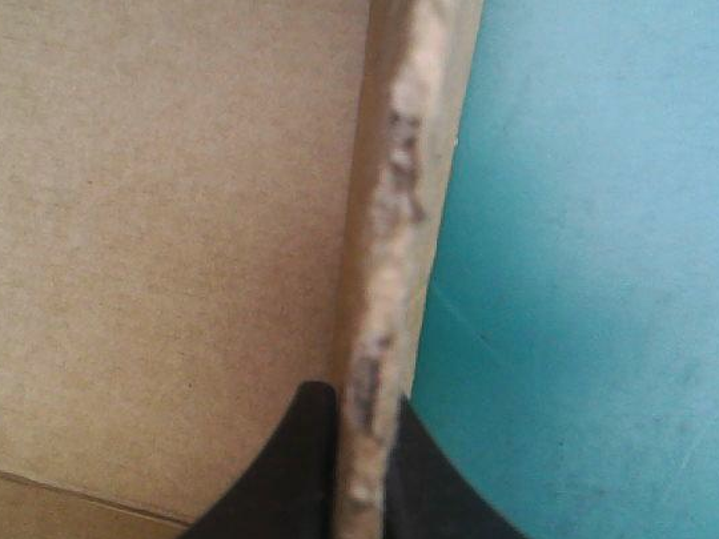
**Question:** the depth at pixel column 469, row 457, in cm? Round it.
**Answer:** About 18 cm

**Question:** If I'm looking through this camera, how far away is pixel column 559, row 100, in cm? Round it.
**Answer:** About 16 cm

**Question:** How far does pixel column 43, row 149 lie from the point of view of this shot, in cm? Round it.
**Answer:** About 18 cm

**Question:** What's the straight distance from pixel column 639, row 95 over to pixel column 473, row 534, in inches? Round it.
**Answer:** About 5 in

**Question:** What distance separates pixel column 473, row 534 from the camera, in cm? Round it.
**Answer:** About 7 cm

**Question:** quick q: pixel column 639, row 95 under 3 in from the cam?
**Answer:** No

